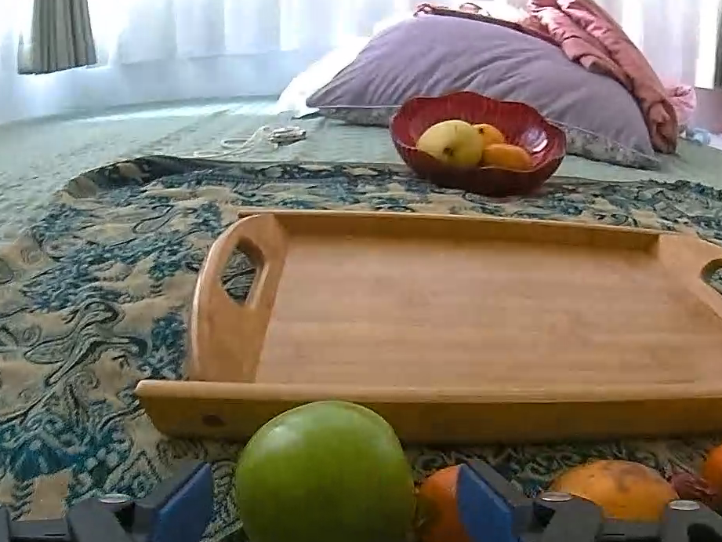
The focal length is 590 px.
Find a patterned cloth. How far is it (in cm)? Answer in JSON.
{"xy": [14, 367], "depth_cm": 27.6}
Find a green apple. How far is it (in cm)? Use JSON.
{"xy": [324, 488], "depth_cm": 15.6}
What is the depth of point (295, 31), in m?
1.58
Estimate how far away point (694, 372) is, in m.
0.27
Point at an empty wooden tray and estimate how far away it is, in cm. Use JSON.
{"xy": [500, 320], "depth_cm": 32.3}
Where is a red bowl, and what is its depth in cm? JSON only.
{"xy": [478, 182], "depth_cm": 60.9}
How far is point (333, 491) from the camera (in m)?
0.16
